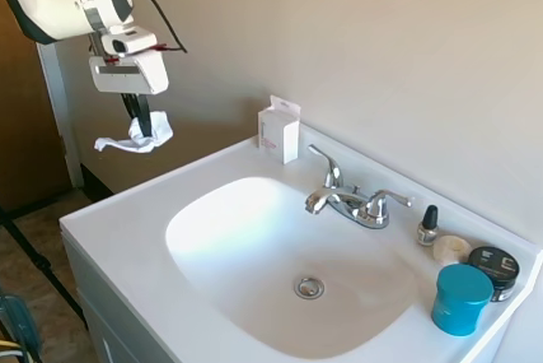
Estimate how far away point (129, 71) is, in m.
0.923
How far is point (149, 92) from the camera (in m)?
0.908
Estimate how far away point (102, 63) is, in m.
0.961
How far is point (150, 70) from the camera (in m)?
0.888
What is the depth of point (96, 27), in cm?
80.7
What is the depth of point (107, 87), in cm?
98.8
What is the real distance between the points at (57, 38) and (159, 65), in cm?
17.1
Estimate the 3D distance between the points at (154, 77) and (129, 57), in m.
0.054
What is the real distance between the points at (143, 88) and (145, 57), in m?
0.059
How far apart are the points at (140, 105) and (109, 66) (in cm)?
9.1
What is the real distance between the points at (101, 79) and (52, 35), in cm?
19.8
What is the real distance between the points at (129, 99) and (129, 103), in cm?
0.9
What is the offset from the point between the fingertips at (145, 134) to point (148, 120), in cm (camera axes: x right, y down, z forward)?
1.0, -2.7, -1.6
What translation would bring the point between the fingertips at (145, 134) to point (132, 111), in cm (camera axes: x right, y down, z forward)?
-1.7, -4.3, -3.0
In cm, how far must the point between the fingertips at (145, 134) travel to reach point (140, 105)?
6.9
